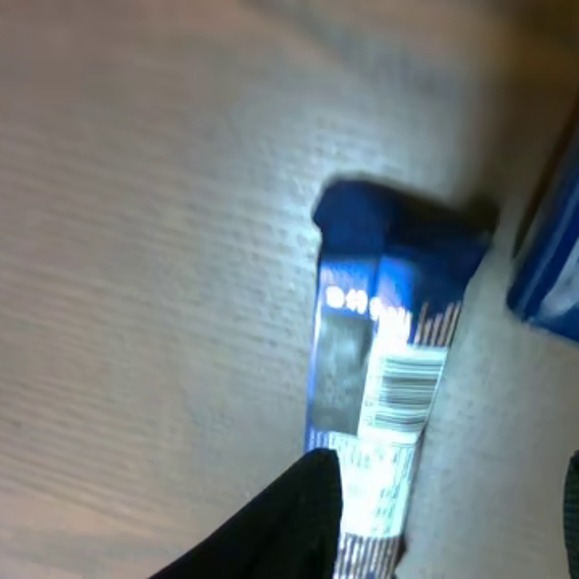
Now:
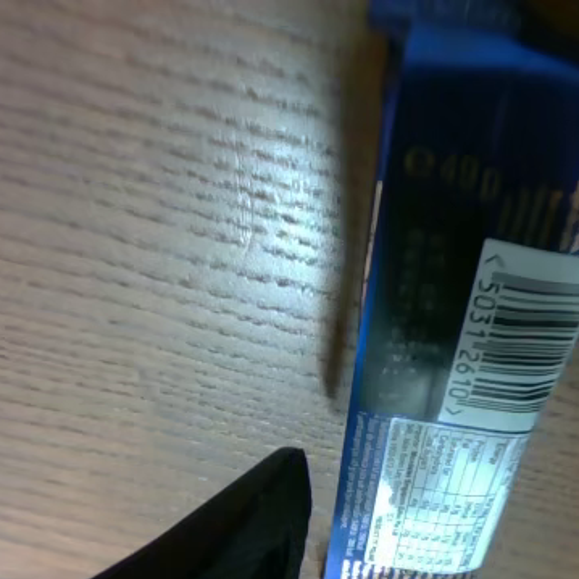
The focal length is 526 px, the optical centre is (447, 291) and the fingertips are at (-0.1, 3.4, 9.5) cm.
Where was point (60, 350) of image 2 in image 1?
[132, 379]
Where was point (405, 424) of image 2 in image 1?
[338, 436]
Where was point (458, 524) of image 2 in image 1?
[378, 503]
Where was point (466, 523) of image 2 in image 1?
[383, 502]
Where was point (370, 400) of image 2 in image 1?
[316, 422]
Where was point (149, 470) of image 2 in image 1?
[185, 460]
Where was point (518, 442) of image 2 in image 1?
[408, 450]
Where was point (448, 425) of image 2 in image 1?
[364, 438]
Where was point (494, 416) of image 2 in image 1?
[391, 434]
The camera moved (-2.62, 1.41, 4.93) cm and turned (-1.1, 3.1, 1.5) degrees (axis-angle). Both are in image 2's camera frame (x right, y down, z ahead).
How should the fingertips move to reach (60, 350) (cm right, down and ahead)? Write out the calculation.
In image 1: (132, 379)
Lens distortion: small
Without the rotation = (132, 379) rotated by (1.1, -3.1, -1.5) degrees = (96, 380)
Parallax in x = 96 - 60 = 36 px
Pixels from centre = 96 - 447 = -351 px
Depth = (focal length · move right - pixels from centre · move ahead) / parallax = (526 · (-2.62) - (-351) · 4.93) / 36 = (-1378.12 - (-1730.43)) / 36 = 352.31 / 36 = 9.8 cm
Right of the camera = (x - centre x) · depth / focal length = (60 - 447) · 9.8 / 526 = -7.2 cm
Down from the camera = (y - centre y) · depth / focal length = (350 - 291) · 9.8 / 526 = 1.1 cm
Offset = (right, down, depth) - fingertips = (-7.2, 1.1, 9.8) - (-0.1, 3.4, 9.5) = (-7.1, -2.3, 0.3) cm
Would closing now pinch that exact spot? no
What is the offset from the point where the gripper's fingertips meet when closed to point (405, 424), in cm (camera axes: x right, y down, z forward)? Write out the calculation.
In image 1: (338, 436)
Lens distortion: small
Without the rotation = (338, 436) rotated by (1.1, -3.1, -1.5) degrees = (312, 430)
Parallax in x = 312 - 405 = -93 px
Pixels from centre = 312 - 447 = -135 px
Depth = (focal length · move right - pixels from centre · move ahead) / parallax = (526 · (-2.62) - (-135) · 4.93) / (-93) = (-1378.12 - (-665.55)) / (-93) = -712.57 / (-93) = 7.7 cm
Right of the camera = (x - centre x) · depth / focal length = (405 - 447) · 7.7 / 526 = -0.6 cm
Down from the camera = (y - centre y) · depth / focal length = (424 - 291) · 7.7 / 526 = 1.9 cm
Offset = (right, down, depth) - fingertips = (-0.6, 1.9, 7.7) - (-0.1, 3.4, 9.5) = (-0.5, -1.5, -1.8) cm
Would closing now pinch that exact spot? no
